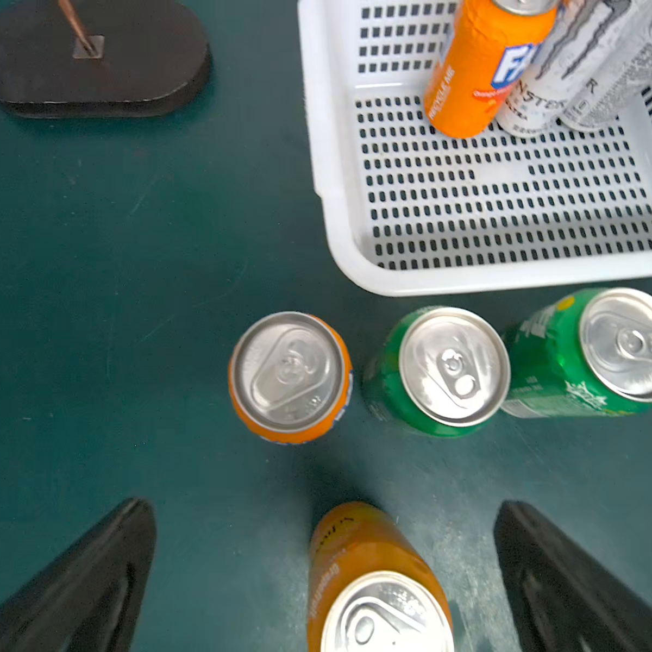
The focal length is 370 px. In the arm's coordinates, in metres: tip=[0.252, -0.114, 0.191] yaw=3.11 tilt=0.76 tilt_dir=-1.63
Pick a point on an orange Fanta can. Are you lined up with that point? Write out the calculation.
Orange Fanta can: at (499, 35)
Going straight down, the gripper lands at: (320, 463)
Error right in the image ≈ 0.117 m
Error up in the image ≈ 0.255 m
Image right, in the arm's axes = (cos(yaw), sin(yaw)) = (cos(3.11), sin(3.11)) = (-1.000, 0.032)
Image up, in the arm's axes = (-sin(yaw), cos(yaw)) = (-0.032, -1.000)
Move = error right · image right + error up · image up = 0.117 · (-1.000, 0.032) + 0.255 · (-0.032, -1.000) = (-0.125, -0.251) m
New position = tip + move = (0.252, -0.114) + (-0.125, -0.251) = (0.127, -0.365) m
Length of the move = √((-0.125)² + (-0.251)²) = 0.280 m
Lined up (within 0.02 m)? 0.280 ≥ 0.02, so no
